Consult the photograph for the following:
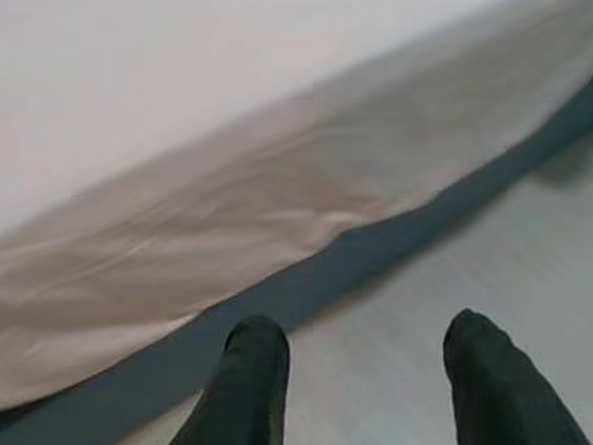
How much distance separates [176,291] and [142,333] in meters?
0.06

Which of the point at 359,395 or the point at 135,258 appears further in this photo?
the point at 359,395

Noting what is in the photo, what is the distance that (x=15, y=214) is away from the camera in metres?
0.51

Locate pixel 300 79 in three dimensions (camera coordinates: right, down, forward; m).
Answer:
(0.004, -0.139, 0.617)

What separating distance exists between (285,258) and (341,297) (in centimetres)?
27.4

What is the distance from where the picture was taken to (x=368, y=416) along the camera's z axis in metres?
0.85

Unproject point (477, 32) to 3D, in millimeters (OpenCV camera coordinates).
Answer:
(207, -216, 713)

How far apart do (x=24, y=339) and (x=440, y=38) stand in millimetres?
522

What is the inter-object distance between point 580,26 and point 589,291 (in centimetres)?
42.4

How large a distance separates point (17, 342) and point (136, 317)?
4.62 inches

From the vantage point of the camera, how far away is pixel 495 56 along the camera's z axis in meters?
0.75

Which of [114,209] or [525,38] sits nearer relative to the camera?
[114,209]

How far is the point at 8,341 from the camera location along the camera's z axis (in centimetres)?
54.4

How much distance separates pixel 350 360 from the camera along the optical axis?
907 millimetres

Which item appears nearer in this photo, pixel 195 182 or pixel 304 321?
pixel 195 182

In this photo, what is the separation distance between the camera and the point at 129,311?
619 mm

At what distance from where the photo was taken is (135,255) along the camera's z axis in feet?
1.91

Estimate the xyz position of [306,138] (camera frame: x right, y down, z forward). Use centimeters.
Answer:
(1.1, -8.4, 63.3)

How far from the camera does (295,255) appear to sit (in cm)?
74.0

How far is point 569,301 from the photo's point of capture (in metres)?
0.98

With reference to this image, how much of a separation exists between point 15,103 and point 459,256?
2.349ft
